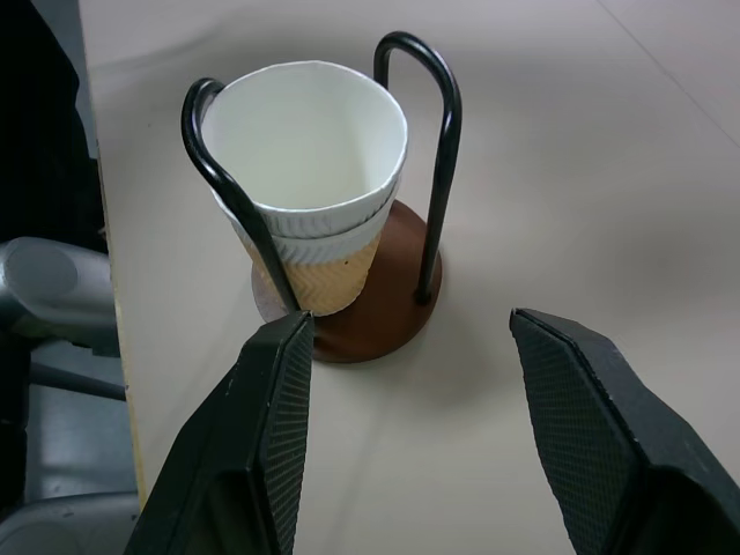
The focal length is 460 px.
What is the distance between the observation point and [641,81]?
323 mm

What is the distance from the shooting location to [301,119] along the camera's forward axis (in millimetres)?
189

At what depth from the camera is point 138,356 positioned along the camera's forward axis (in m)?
0.239

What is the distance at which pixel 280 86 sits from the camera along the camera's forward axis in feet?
0.573

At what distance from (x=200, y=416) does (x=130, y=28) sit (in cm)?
37.7

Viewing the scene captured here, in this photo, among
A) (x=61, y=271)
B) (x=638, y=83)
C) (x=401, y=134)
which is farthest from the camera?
(x=61, y=271)

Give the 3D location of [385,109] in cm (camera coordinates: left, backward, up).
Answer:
(-0.8, -17.0, 6.3)

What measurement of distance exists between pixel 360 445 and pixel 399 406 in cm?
2.7

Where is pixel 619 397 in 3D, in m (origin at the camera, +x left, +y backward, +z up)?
(-0.037, -0.066, -0.018)

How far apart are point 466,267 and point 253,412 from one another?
210mm

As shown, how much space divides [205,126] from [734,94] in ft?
1.188

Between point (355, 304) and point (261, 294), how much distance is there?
2.07 inches

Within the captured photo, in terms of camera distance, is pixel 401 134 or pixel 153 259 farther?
pixel 153 259

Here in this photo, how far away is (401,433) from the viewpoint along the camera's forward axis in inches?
8.85

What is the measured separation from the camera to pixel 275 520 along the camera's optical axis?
64mm

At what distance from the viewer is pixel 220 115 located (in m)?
0.161

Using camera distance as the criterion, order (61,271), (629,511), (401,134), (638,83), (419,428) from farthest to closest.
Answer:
(61,271), (638,83), (419,428), (401,134), (629,511)

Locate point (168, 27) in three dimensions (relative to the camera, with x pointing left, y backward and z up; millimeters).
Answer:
(148, -342, 189)

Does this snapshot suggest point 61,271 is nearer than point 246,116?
No

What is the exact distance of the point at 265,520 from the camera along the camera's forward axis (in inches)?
2.47

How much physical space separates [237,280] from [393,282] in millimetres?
88

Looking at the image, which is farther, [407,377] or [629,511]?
[407,377]

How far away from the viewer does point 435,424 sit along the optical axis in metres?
0.226
